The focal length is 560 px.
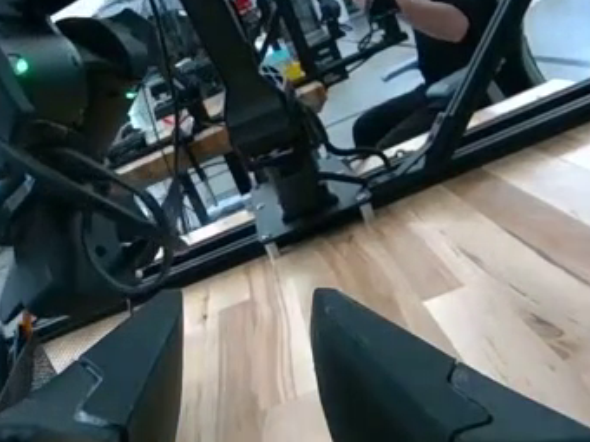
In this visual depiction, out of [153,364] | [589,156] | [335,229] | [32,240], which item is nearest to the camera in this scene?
[153,364]

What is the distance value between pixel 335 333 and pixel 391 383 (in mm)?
19

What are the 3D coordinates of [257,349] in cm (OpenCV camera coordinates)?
(-3.1, 10.2, 45.0)

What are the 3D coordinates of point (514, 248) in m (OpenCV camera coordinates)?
(0.161, 0.021, 0.450)

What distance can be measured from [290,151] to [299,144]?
0.45 inches

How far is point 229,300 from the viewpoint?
546 millimetres

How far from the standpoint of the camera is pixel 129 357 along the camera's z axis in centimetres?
7.2

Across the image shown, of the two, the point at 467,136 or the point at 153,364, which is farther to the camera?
the point at 467,136

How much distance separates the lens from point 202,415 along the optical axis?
396 millimetres

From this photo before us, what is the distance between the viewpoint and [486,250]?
464 millimetres

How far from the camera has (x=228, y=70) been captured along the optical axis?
0.526 metres

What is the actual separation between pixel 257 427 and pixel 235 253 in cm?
27.5

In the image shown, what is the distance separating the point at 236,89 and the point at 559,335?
0.339 meters

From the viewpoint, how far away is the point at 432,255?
0.485 meters

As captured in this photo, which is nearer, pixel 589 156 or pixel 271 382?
pixel 271 382

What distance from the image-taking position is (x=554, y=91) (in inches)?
26.38

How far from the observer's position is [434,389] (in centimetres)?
7.0

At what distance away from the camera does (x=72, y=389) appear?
0.063m

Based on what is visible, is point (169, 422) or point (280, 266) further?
point (280, 266)

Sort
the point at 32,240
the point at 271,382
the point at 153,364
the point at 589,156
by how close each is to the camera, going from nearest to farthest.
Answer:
the point at 153,364 → the point at 32,240 → the point at 271,382 → the point at 589,156

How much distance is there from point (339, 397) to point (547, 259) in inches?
14.63

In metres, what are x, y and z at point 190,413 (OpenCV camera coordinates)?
(-0.077, 0.141, 0.403)

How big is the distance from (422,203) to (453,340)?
229 millimetres
